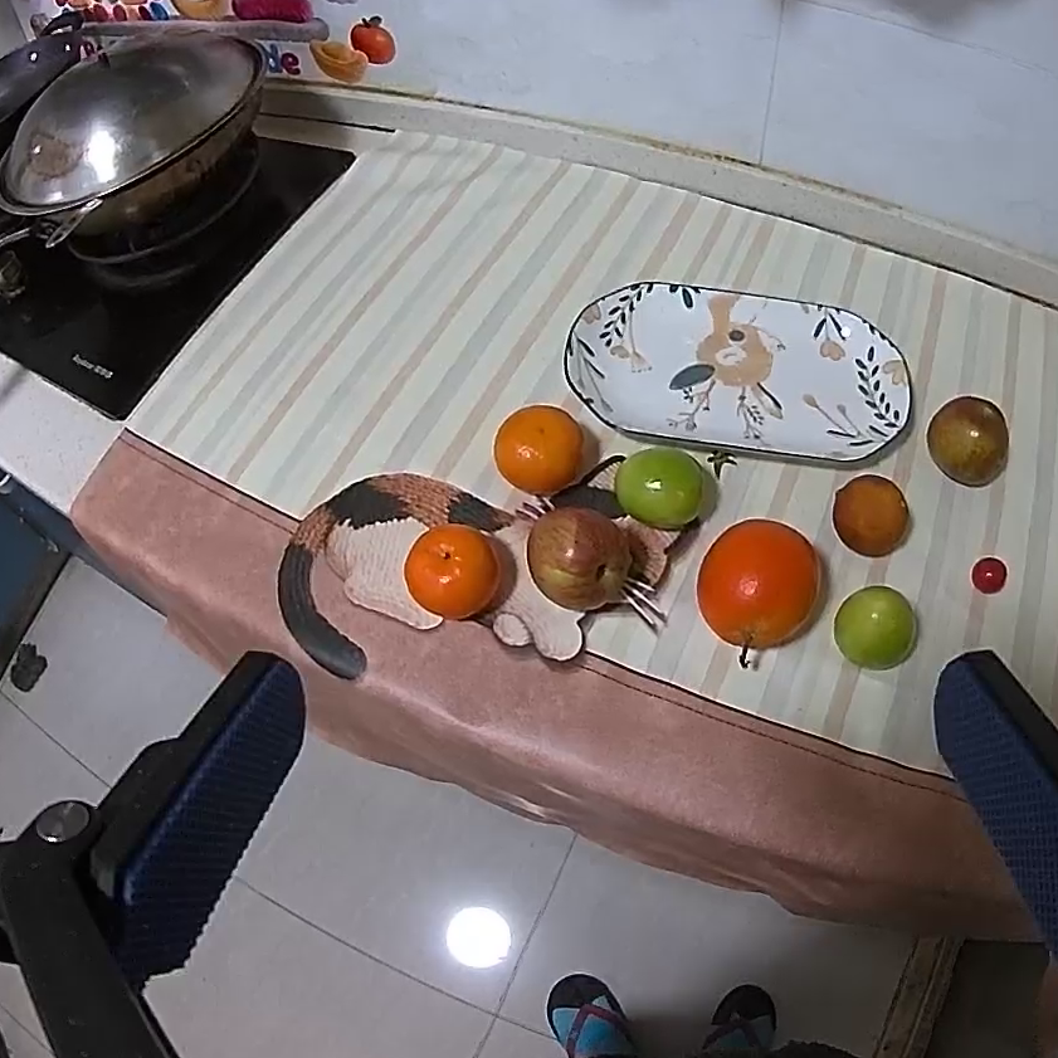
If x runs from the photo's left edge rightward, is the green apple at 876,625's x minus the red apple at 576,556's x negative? No
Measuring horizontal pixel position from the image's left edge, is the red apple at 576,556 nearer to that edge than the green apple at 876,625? Yes
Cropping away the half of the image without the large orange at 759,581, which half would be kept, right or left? Right
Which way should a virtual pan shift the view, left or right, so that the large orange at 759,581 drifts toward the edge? Left
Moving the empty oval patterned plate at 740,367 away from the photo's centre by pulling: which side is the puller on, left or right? Right
